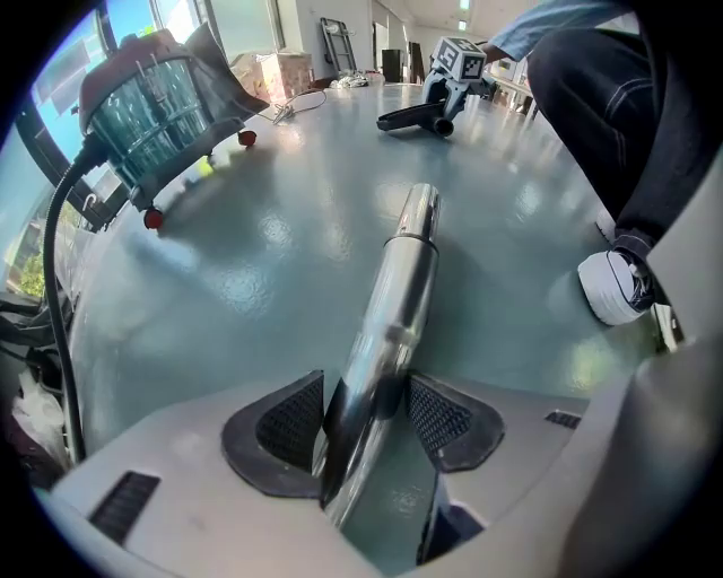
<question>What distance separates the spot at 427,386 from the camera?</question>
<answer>7 cm</answer>
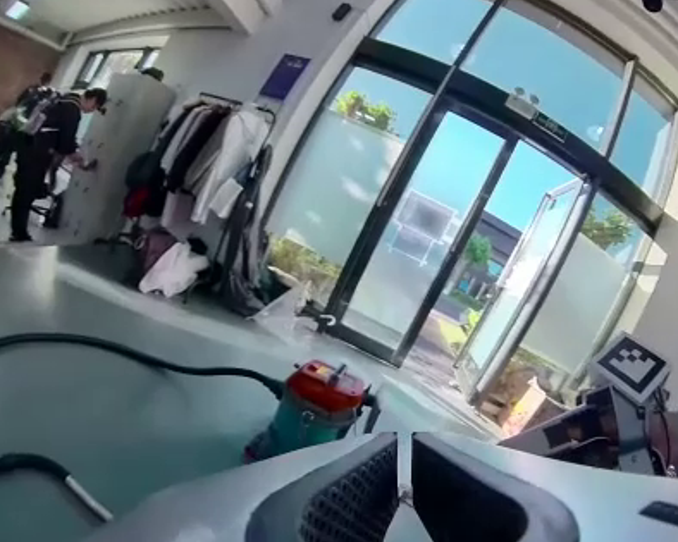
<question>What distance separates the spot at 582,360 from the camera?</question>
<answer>178 cm</answer>
